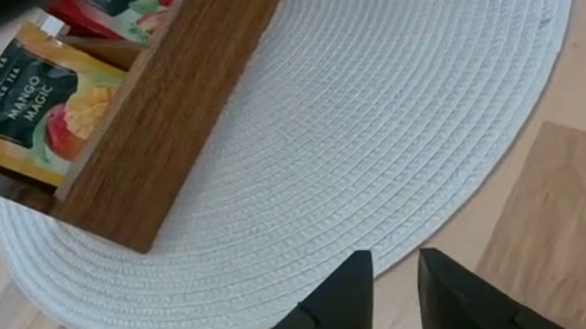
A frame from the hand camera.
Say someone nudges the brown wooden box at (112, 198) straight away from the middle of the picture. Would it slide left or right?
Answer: left
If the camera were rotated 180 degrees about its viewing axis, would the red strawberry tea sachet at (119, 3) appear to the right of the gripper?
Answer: yes
